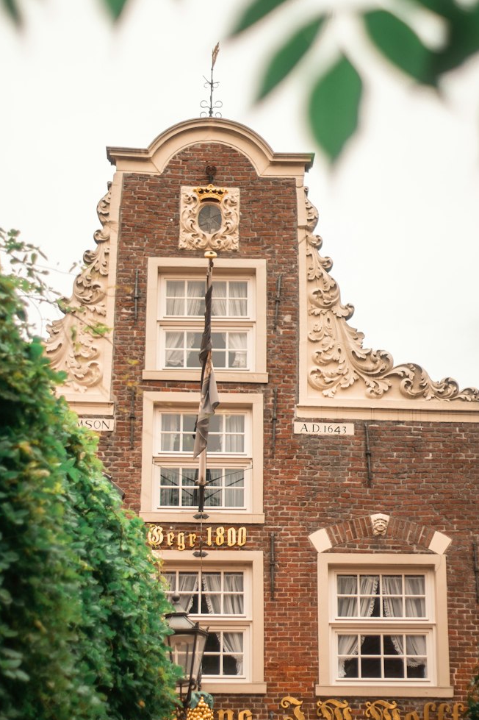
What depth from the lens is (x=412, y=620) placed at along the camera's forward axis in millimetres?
15492

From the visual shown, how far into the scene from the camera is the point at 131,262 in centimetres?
1670

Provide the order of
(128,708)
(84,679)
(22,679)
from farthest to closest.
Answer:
(128,708) → (84,679) → (22,679)

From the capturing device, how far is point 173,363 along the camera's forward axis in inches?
647

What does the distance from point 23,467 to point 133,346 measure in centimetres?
1019

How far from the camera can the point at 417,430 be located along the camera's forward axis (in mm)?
16199

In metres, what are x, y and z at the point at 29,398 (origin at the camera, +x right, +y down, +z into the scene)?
(-0.99, 0.18, 6.42)

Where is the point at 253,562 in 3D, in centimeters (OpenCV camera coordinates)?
(16, 231, 1555)

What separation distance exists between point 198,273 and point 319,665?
493 cm

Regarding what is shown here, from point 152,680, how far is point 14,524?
3.56 m

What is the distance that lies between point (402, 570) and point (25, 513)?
10287mm

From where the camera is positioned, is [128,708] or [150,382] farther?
[150,382]

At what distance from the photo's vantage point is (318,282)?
16.9m

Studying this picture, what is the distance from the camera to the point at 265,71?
1.28 m

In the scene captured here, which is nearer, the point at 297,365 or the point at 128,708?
the point at 128,708

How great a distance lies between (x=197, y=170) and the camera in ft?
56.7

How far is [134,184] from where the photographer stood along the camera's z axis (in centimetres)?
1715

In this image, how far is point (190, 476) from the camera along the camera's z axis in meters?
16.0

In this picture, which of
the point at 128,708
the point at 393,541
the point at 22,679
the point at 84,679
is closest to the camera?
the point at 22,679

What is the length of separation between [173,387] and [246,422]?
3.20ft

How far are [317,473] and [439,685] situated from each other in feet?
9.05

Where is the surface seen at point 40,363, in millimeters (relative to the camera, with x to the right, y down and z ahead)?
(-964, 18, 6582)
